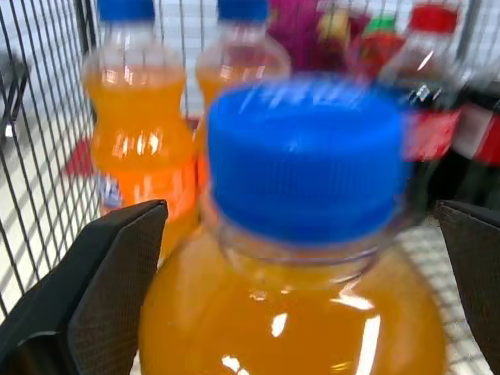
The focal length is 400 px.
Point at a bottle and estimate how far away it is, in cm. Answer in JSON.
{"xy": [143, 155], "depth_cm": 22.3}
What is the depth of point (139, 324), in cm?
8.0
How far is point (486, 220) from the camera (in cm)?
8.1
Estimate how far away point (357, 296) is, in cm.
7.1
